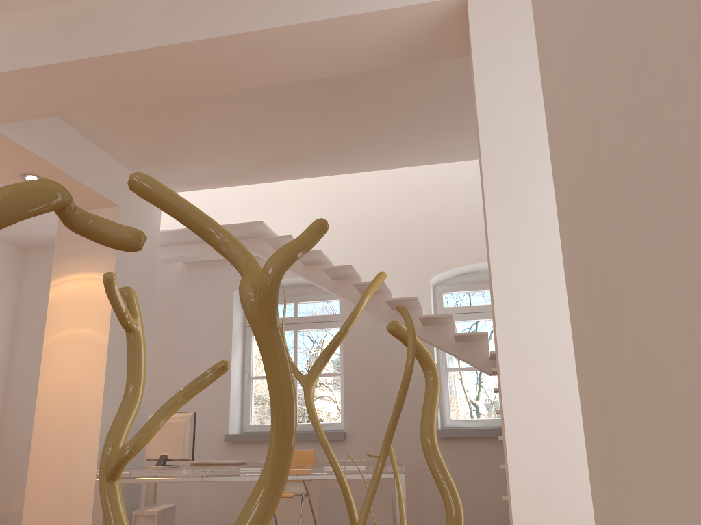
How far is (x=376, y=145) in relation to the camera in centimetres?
530

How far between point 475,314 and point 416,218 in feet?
4.13

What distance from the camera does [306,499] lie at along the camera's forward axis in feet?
20.7

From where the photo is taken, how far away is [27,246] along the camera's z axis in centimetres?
781

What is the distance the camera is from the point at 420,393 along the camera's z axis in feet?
20.8

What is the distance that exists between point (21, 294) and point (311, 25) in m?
6.33

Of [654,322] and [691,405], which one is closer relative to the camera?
[691,405]

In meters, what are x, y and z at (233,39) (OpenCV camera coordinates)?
(-0.62, -1.18, 3.23)

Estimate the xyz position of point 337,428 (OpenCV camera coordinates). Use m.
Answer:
(-0.15, 1.85, 6.77)

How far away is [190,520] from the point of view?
6.51 meters

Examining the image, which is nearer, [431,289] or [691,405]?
[691,405]

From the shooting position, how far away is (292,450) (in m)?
0.33

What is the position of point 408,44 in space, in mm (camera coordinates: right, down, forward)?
(314, -1184, 3298)

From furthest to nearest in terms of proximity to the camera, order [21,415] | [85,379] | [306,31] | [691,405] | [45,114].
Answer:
[21,415] > [85,379] > [45,114] > [306,31] > [691,405]

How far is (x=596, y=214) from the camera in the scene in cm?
30

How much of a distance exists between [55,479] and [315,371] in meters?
5.28

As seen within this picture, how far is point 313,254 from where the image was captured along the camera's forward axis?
591cm

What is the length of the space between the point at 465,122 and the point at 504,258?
8.66 feet

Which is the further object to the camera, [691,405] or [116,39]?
[116,39]

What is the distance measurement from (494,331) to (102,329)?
3680 millimetres

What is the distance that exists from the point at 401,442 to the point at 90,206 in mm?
3798

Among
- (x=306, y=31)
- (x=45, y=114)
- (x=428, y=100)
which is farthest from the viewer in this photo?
(x=428, y=100)

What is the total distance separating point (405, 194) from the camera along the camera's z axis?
6983mm
